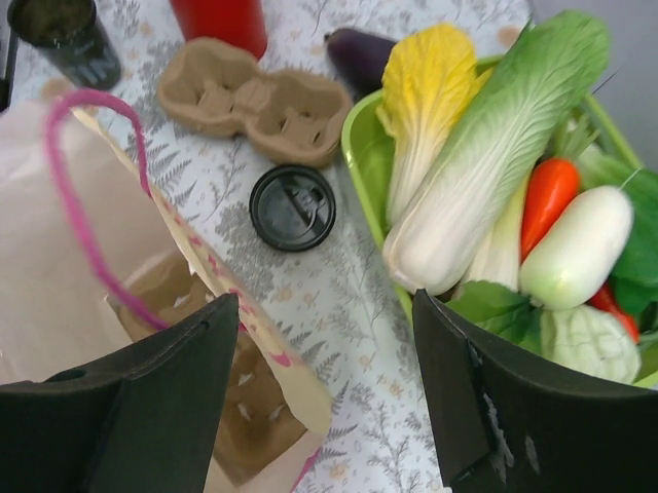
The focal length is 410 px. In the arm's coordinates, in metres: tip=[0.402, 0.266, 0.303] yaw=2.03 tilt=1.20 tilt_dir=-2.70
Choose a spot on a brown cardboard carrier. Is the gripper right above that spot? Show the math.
Brown cardboard carrier: pixel (216, 91)
Going straight down, the gripper lands at: (319, 357)
Offset right in the picture ~ -0.129 m
Offset up in the picture ~ 0.312 m
Picture right, in the arm's axes = (cos(yaw), sin(yaw)) = (cos(2.03), sin(2.03)) = (-0.443, 0.896)
Picture up, in the arm's axes = (-sin(yaw), cos(yaw)) = (-0.896, -0.443)
Move = offset right * picture right + offset up * picture up = -0.129 * (-0.443, 0.896) + 0.312 * (-0.896, -0.443) = (-0.222, -0.254) m
Target = tip + move = (0.402, 0.266) + (-0.222, -0.254) = (0.180, 0.012) m
Length of the move = sqrt((-0.222)**2 + (-0.254)**2) = 0.337 m
Lined up (within 0.02 m)? 0.337 >= 0.02, so no
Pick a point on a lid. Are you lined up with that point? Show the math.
Lid: pixel (293, 200)
Going straight down, the gripper lands at: (319, 357)
Offset right in the picture ~ -0.030 m
Offset up in the picture ~ 0.163 m
Picture right, in the arm's axes = (cos(yaw), sin(yaw)) = (cos(2.03), sin(2.03)) = (-0.443, 0.896)
Picture up, in the arm's axes = (-sin(yaw), cos(yaw)) = (-0.896, -0.443)
Move = offset right * picture right + offset up * picture up = -0.030 * (-0.443, 0.896) + 0.163 * (-0.896, -0.443) = (-0.133, -0.099) m
Target = tip + move = (0.402, 0.266) + (-0.133, -0.099) = (0.269, 0.167) m
Length of the move = sqrt((-0.133)**2 + (-0.099)**2) = 0.166 m
Lined up (within 0.02 m)? 0.166 >= 0.02, so no
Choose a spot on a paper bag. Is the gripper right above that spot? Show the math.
Paper bag: pixel (138, 247)
Going straight down, the gripper lands at: (319, 357)
Offset right in the picture ~ -0.164 m
Offset up in the picture ~ 0.089 m
Picture right, in the arm's axes = (cos(yaw), sin(yaw)) = (cos(2.03), sin(2.03)) = (-0.443, 0.896)
Picture up, in the arm's axes = (-sin(yaw), cos(yaw)) = (-0.896, -0.443)
Move = offset right * picture right + offset up * picture up = -0.164 * (-0.443, 0.896) + 0.089 * (-0.896, -0.443) = (-0.007, -0.186) m
Target = tip + move = (0.402, 0.266) + (-0.007, -0.186) = (0.395, 0.080) m
Length of the move = sqrt((-0.007)**2 + (-0.186)**2) = 0.186 m
Lined up (within 0.02 m)? 0.186 >= 0.02, so no
